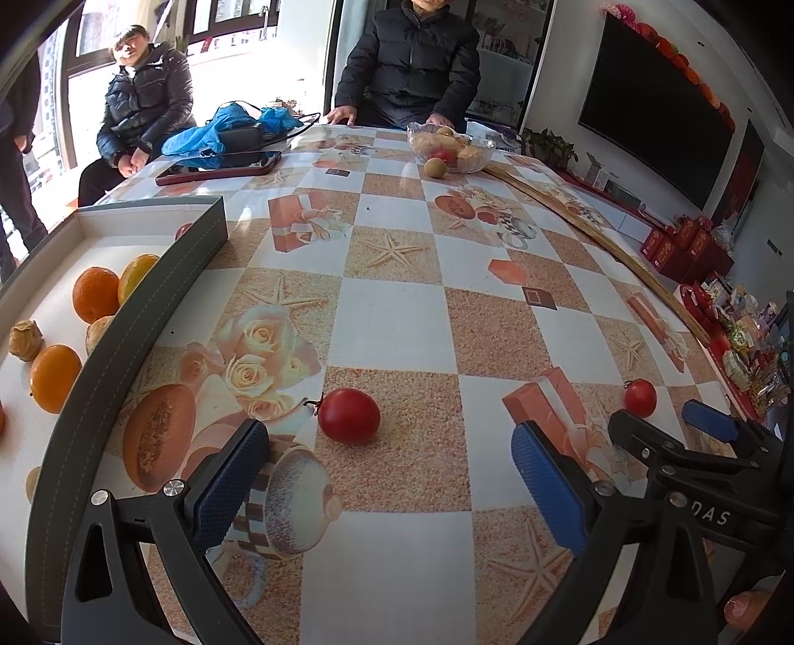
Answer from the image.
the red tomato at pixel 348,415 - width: 2.3 cm
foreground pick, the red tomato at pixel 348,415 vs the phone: the red tomato
